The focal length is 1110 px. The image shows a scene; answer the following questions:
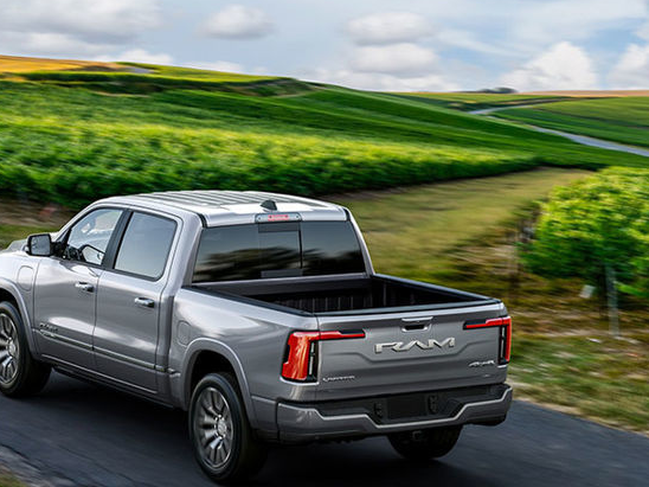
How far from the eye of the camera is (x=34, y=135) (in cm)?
2720

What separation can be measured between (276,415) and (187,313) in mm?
1099

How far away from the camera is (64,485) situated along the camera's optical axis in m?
7.38

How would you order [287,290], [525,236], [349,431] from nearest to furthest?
[349,431]
[287,290]
[525,236]

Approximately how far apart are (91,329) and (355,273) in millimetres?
2073

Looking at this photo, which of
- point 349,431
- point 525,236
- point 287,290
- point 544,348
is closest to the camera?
point 349,431

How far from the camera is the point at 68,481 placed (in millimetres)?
7445

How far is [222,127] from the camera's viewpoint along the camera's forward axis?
53044mm

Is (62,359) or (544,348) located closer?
(62,359)

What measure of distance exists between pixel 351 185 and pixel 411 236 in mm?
6400

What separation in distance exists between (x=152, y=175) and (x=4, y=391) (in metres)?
12.9

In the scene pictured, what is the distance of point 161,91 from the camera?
7833cm

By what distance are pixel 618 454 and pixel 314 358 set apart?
3.17m

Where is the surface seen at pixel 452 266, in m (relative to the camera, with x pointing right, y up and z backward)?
(2.16, -0.38, -18.58)

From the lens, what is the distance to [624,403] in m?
10.4

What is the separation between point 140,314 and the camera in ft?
26.6

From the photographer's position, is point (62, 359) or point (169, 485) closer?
point (169, 485)

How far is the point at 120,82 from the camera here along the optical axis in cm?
7956

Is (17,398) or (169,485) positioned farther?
(17,398)

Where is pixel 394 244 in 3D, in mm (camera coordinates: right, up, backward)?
(1323, -22, -20771)

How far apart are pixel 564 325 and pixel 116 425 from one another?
7.11 metres

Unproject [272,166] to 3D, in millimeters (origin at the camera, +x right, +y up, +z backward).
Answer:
(-1174, 1765, -25550)

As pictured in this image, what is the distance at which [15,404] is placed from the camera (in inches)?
369
